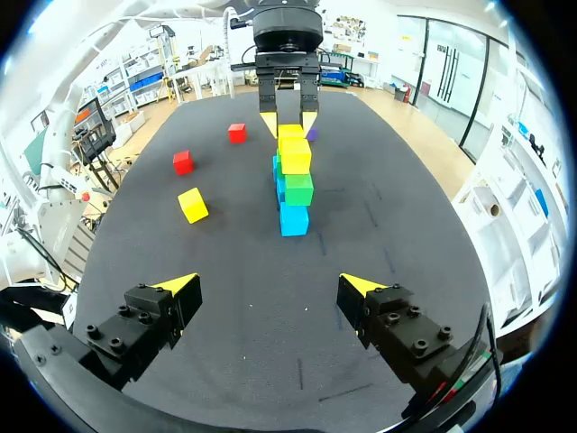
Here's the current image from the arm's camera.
Question: The surface at (x=151, y=117) is how far from the camera?
Answer: The surface at (x=151, y=117) sits about 2.521 metres away.

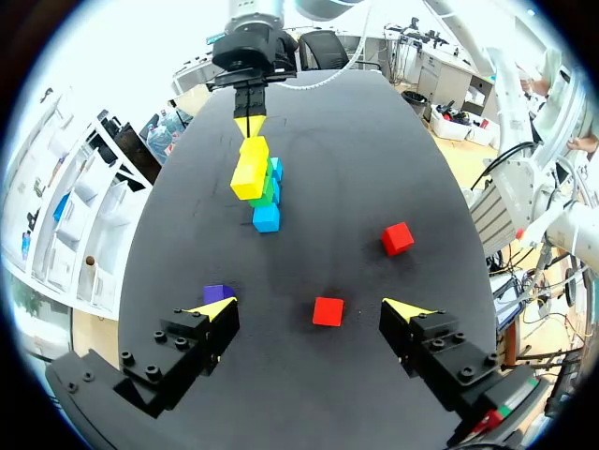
Question: The surface at (x=436, y=202) is how far from the camera?
Answer: The surface at (x=436, y=202) sits about 0.278 metres away.

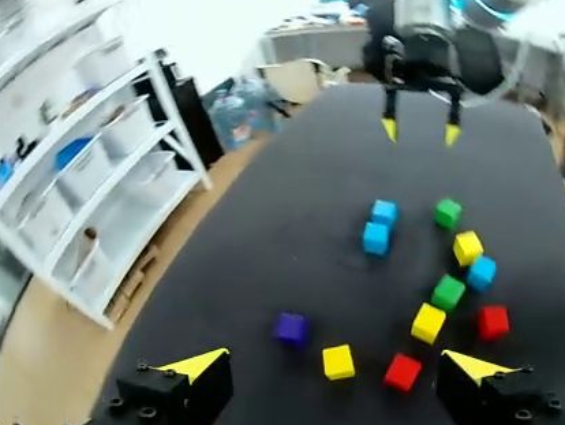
Question: The surface at (x=464, y=256) is how far from the camera?
Answer: The surface at (x=464, y=256) sits about 0.318 metres away.

